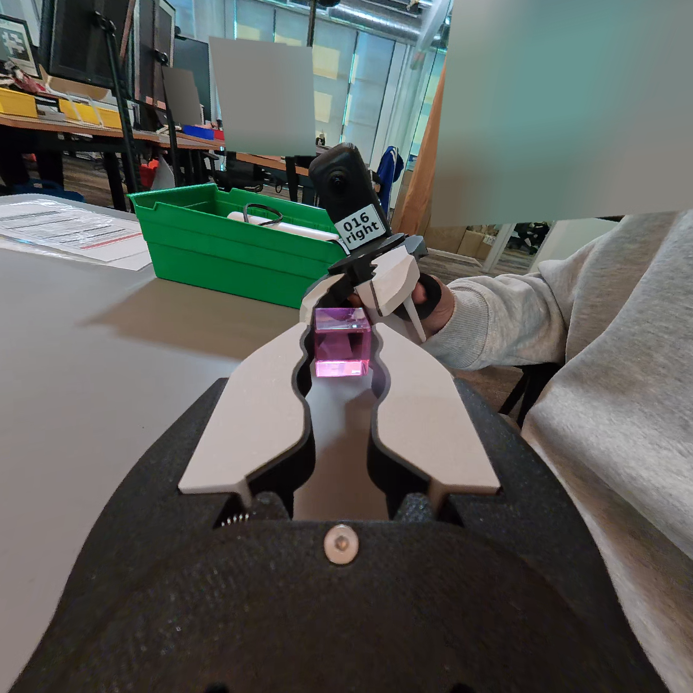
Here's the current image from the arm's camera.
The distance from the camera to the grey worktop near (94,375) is 240 millimetres.
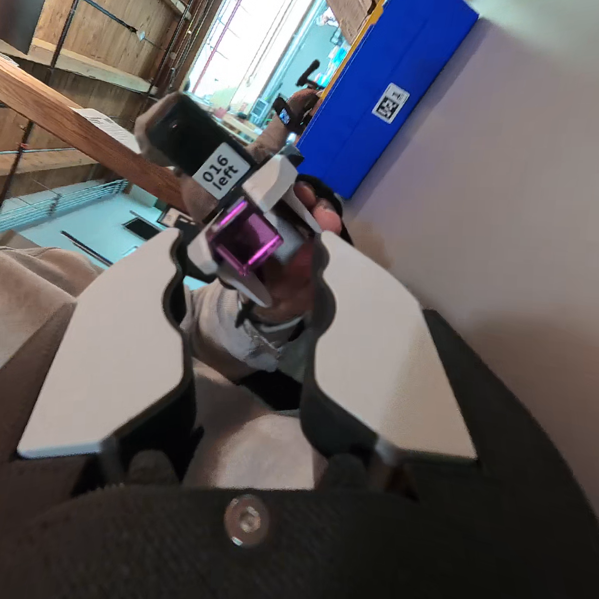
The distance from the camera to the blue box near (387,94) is 485 millimetres.
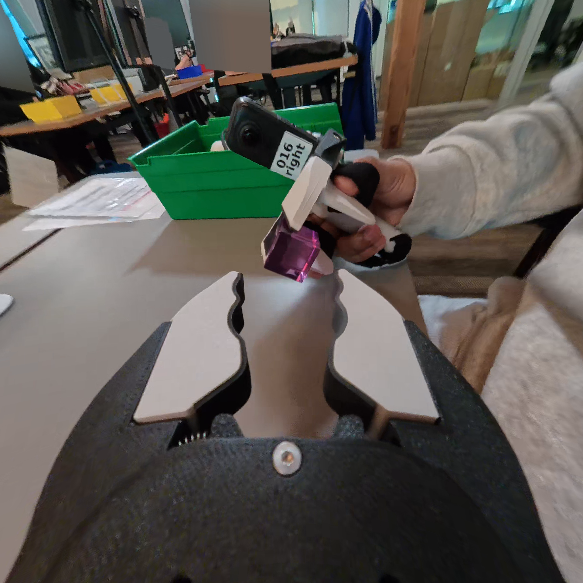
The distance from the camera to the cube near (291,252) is 134 millimetres.
